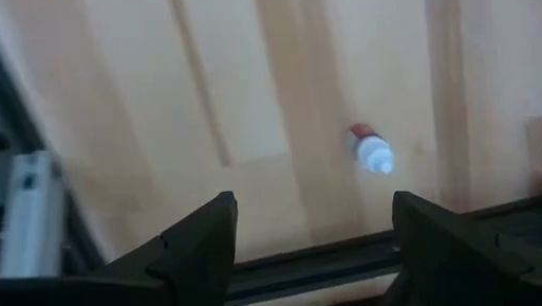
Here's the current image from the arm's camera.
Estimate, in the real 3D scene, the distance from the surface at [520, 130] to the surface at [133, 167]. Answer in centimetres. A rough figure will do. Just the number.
24
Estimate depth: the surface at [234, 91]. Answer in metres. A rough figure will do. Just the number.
0.19
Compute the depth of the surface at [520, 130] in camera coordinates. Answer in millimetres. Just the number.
204
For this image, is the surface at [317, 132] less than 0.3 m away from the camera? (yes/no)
Yes
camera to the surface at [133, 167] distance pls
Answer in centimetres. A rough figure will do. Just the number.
21
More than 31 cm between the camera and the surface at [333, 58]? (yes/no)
No
